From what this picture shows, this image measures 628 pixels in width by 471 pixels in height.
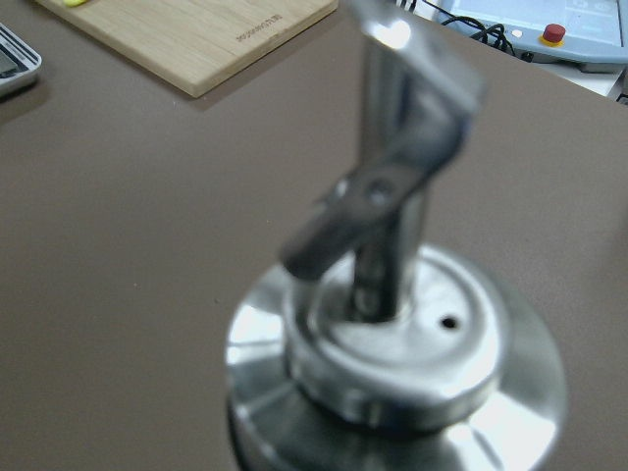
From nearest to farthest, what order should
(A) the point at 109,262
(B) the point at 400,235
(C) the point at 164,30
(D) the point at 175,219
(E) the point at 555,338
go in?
(B) the point at 400,235
(E) the point at 555,338
(A) the point at 109,262
(D) the point at 175,219
(C) the point at 164,30

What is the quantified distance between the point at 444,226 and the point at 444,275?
0.23 meters

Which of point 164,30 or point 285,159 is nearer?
point 285,159

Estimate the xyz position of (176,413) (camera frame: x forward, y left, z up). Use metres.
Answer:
(0.278, 0.085, -0.110)

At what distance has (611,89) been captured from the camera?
66.2cm

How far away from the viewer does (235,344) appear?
161 mm

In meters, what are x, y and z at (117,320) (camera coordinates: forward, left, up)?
(0.314, 0.137, -0.060)

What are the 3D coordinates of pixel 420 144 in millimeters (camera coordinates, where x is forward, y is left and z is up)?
(101, -23, 20)

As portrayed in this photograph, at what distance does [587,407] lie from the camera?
0.29 metres

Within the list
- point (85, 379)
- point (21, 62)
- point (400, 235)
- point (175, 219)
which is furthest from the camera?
point (21, 62)

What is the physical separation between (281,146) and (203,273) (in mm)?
149

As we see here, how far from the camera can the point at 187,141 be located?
423 mm

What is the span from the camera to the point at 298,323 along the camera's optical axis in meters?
0.14

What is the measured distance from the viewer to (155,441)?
0.880 feet

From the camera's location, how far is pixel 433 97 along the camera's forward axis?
9.7 centimetres

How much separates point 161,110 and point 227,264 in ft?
0.65

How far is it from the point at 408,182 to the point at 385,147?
10mm

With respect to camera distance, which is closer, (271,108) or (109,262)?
(109,262)

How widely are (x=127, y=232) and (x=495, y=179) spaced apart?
31.7 centimetres

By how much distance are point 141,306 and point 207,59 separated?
28.1cm

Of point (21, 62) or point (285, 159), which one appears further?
point (21, 62)

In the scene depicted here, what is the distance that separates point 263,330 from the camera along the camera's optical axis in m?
0.16

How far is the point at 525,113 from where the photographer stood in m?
0.46
